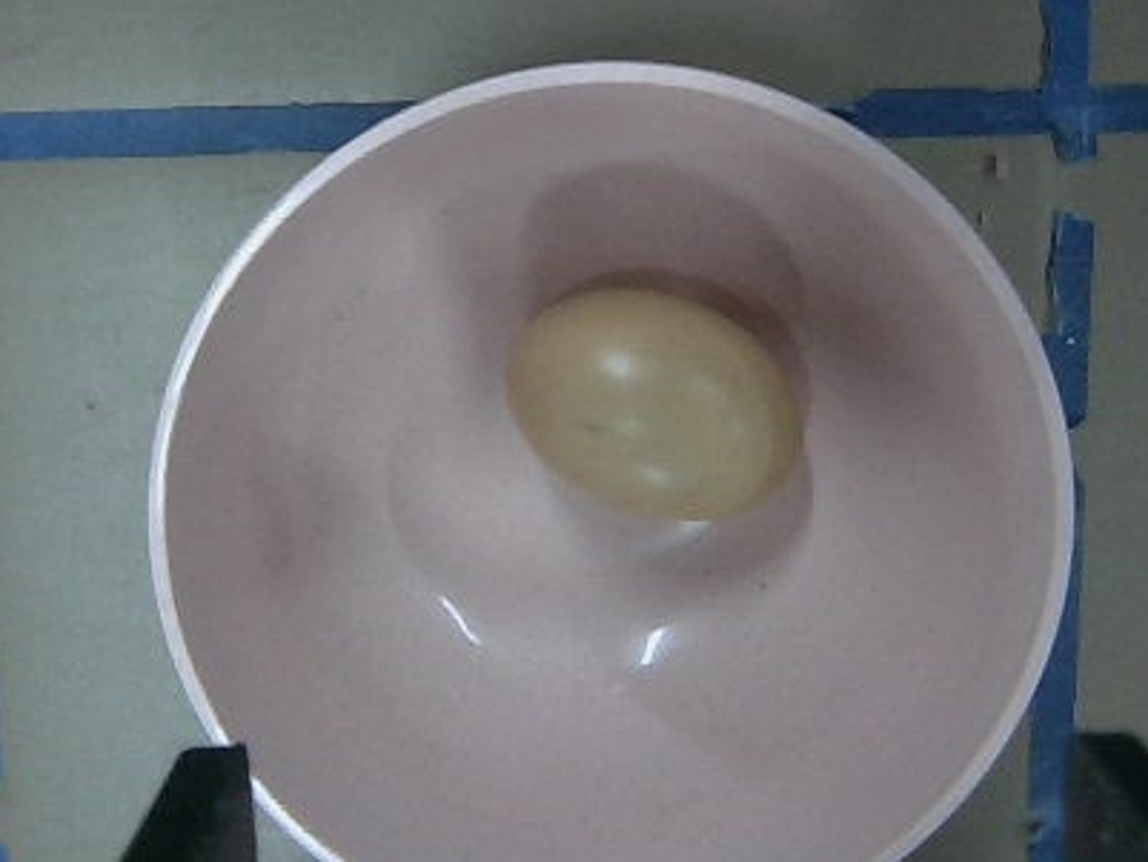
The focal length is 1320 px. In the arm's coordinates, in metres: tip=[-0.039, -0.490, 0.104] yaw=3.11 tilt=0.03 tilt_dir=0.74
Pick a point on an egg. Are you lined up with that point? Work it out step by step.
Egg: at (654, 399)
Where the gripper would land: (622, 521)
Offset right in the image ≈ 0.005 m
Offset up in the image ≈ 0.029 m
Image right, in the arm's axes = (cos(yaw), sin(yaw)) = (cos(3.11), sin(3.11)) = (-1.000, 0.032)
Image up, in the arm's axes = (-sin(yaw), cos(yaw)) = (-0.032, -1.000)
Move = offset right × image right + offset up × image up = 0.005 × (-1.000, 0.032) + 0.029 × (-0.032, -1.000) = (-0.006, -0.029) m
Goal = tip + move = (-0.039, -0.490) + (-0.006, -0.029) = (-0.045, -0.519) m
Length of the move = √((-0.006)² + (-0.029)²) = 0.030 m
Lined up (within 0.02 m)? 0.030 ≥ 0.02, so no
